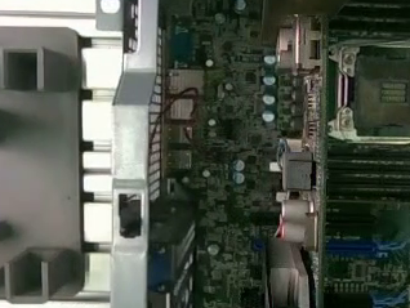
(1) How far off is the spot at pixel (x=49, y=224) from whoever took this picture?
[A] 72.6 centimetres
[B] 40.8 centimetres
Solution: B
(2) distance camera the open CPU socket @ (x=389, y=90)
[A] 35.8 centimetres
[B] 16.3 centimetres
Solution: A
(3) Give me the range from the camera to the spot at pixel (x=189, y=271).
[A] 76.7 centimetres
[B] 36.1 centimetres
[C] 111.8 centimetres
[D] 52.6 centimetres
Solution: B
